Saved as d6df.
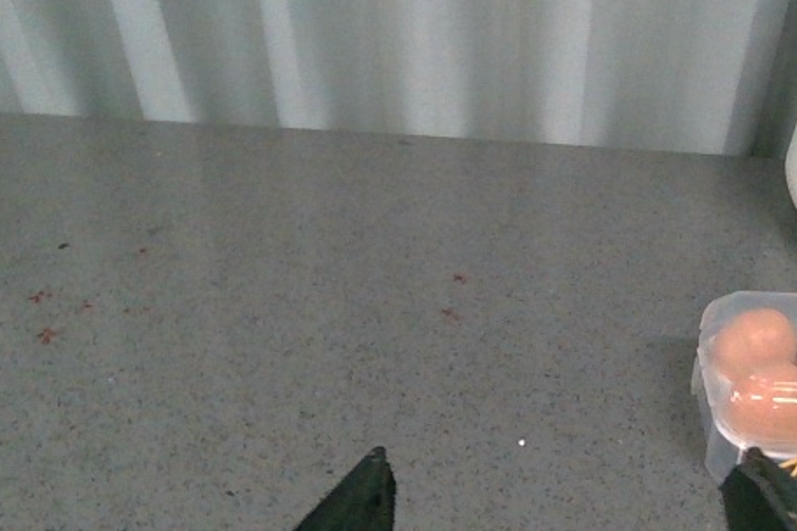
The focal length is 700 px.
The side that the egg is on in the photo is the right.
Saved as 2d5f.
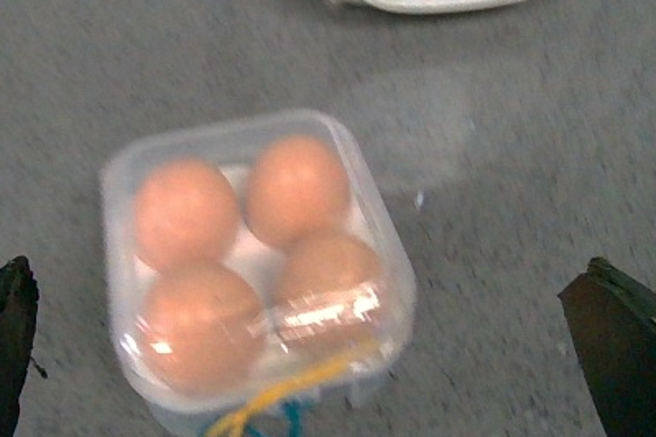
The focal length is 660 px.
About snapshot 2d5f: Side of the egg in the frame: left.
